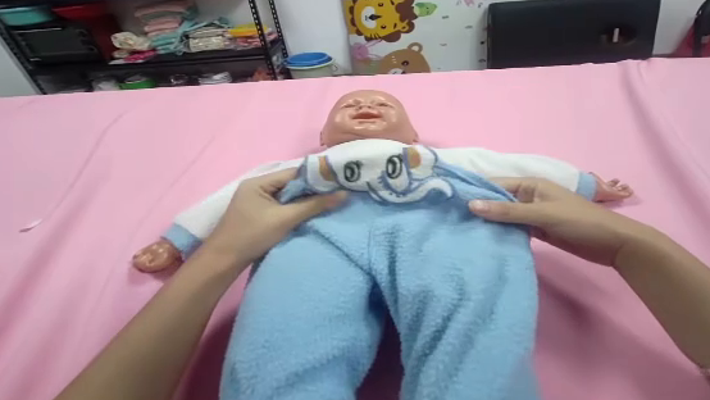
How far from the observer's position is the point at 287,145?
57.4cm

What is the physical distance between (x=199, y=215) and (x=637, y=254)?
350 millimetres

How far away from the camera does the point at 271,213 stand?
32.1 cm

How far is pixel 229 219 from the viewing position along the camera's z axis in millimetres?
322

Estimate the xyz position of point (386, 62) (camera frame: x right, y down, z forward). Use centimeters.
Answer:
(17.9, -102.7, 214.3)

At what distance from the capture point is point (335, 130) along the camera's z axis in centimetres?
43.7

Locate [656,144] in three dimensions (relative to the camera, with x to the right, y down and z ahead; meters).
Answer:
(0.369, -0.091, 0.497)

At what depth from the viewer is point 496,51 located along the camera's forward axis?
218.9 centimetres

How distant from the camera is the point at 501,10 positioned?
1958 mm

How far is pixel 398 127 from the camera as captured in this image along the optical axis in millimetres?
429

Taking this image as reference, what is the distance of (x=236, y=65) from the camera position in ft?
6.866

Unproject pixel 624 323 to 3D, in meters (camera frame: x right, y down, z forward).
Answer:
(0.192, 0.111, 0.334)

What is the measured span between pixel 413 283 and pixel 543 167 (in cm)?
23.4

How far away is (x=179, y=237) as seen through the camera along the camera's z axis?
0.402 m

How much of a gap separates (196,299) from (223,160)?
323 mm
